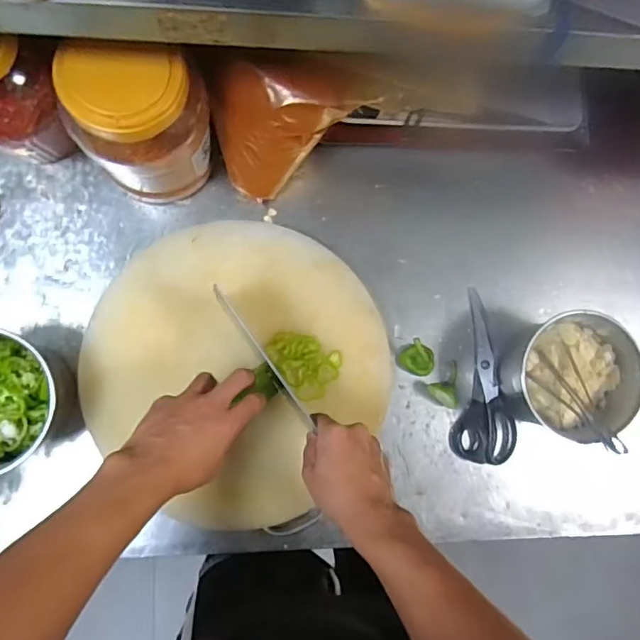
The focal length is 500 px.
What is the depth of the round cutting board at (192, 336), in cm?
61.5
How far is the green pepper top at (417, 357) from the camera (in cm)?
65.3
